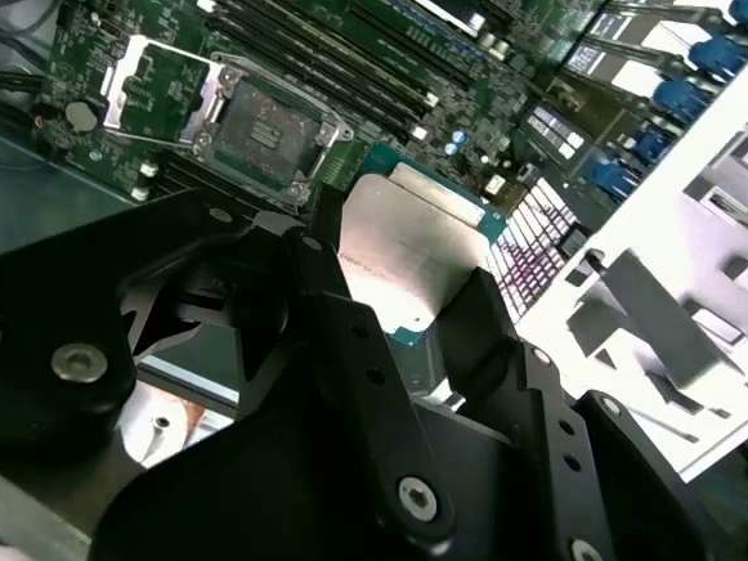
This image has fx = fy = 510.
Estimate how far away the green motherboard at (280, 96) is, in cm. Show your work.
True size: about 32.5 cm
Endpoints: (40, 96), (527, 96)
Apparent size = 527 - 40 = 487 px
Distance from the camera = focal length * true size / apparent size = 510 * 32.5 / 487 = 34.0 cm
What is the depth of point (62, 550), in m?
0.055
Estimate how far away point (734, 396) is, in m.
0.483
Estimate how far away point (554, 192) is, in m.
0.298
